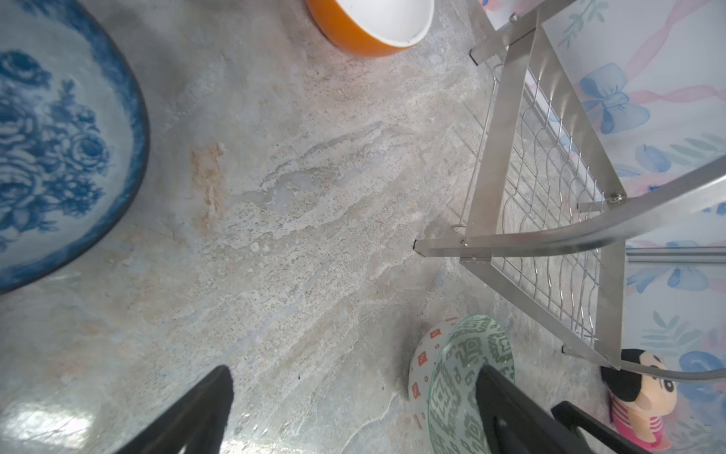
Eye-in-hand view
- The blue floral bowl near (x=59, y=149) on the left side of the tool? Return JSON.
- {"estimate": true}
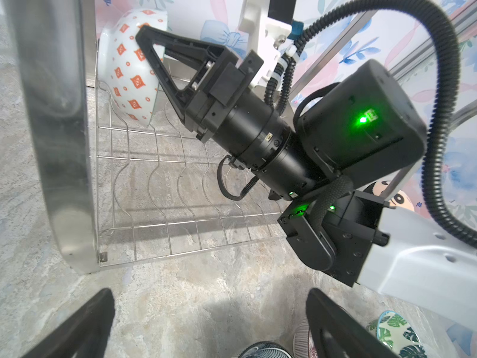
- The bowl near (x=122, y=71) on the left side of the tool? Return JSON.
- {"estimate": true}
